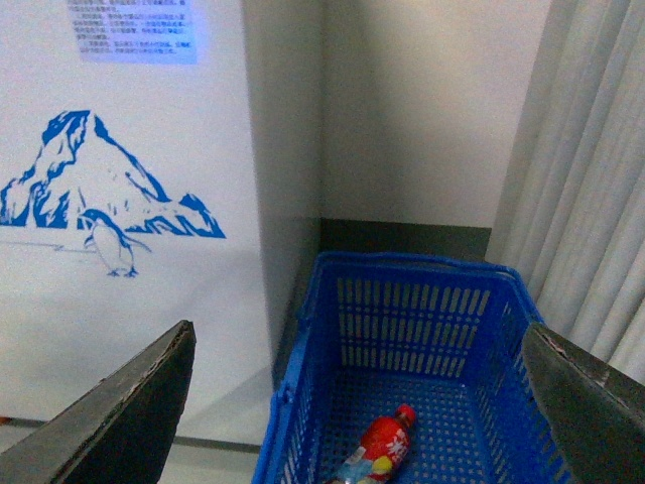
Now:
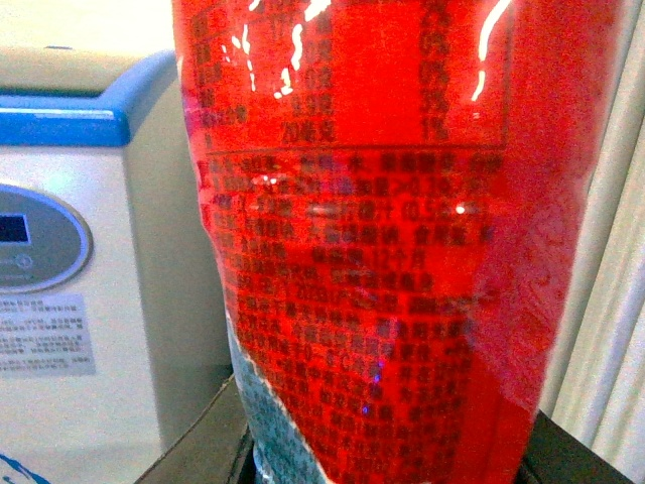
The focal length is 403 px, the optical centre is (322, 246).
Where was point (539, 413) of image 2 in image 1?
on the gripper
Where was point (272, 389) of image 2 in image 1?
moved
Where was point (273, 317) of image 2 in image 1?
moved
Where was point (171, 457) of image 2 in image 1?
on the gripper
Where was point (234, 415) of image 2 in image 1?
on the gripper
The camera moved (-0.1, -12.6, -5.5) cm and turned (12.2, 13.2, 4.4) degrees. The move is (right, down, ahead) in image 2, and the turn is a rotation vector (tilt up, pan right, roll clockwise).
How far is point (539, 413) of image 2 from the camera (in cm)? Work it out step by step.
Same point in image 1: it moves with the camera, so can't triangulate
Estimated depth ≈ 7.3 cm
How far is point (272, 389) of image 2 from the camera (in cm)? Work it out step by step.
Same point in image 1: it moved, so can't triangulate
Estimated depth ≈ 6.5 cm
